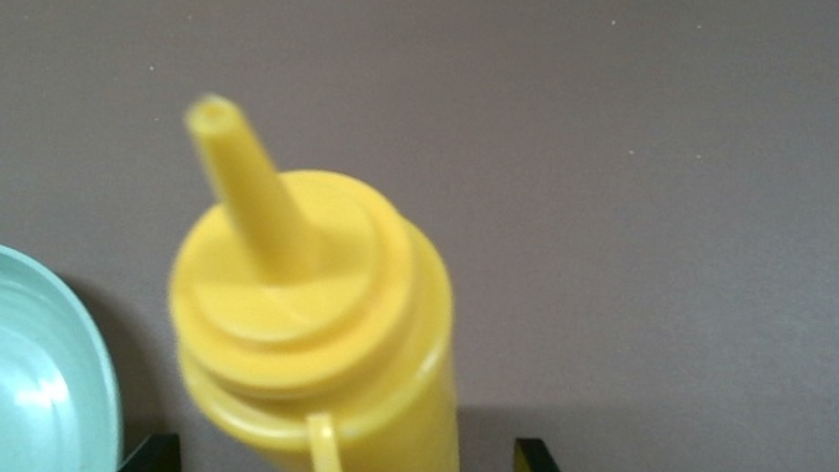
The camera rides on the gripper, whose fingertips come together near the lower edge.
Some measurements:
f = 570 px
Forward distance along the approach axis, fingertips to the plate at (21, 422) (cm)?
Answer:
6.3 centimeters more.
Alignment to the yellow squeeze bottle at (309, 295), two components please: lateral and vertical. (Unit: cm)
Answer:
Adjust 0.1 centimeters left and 6.2 centimeters up.
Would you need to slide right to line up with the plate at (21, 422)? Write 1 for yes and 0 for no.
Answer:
0
